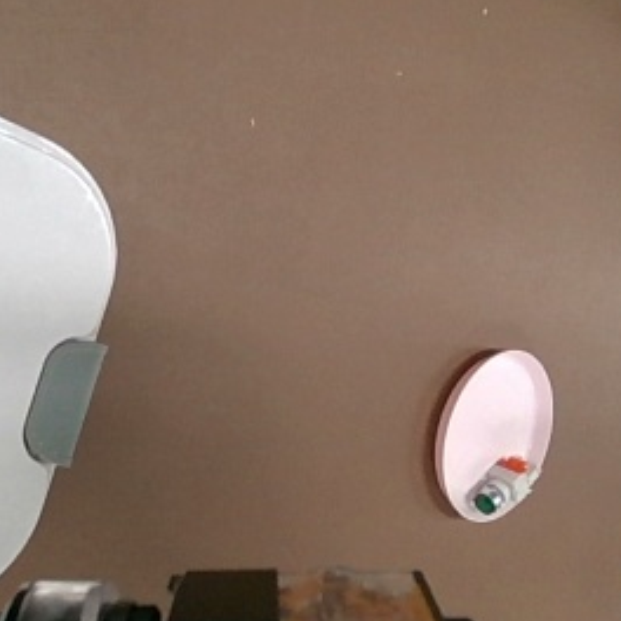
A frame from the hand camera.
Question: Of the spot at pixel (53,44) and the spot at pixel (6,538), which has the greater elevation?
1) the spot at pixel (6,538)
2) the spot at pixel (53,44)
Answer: 1)

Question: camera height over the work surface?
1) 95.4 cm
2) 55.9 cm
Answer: 2)

